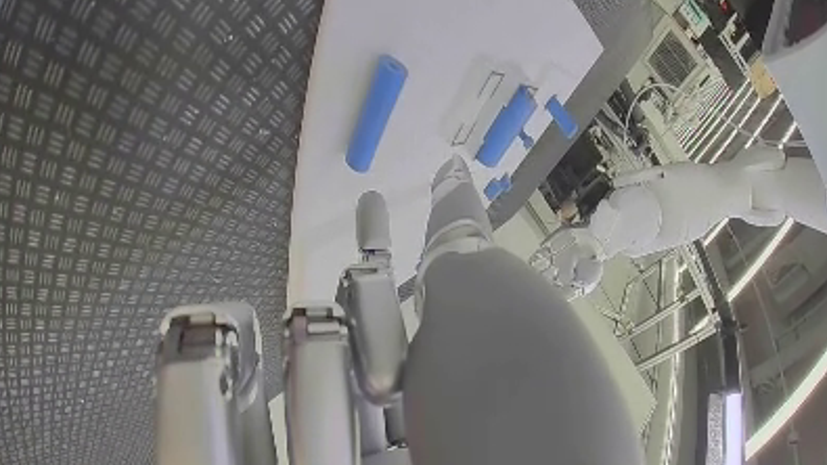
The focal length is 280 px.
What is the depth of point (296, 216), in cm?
16.0
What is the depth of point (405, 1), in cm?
10.2
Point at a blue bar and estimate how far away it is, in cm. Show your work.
Position in the image: (390, 74)
Endpoints: (357, 171), (395, 60)
Size in pixels = sqrt((395 - 357)^2 + (171 - 60)^2) = 117 px
True size ≈ 5.1 cm
Distance = focal length * true size / size in pixels = 280 * 5.1 / 117 = 12.2 cm
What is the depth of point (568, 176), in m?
1.757
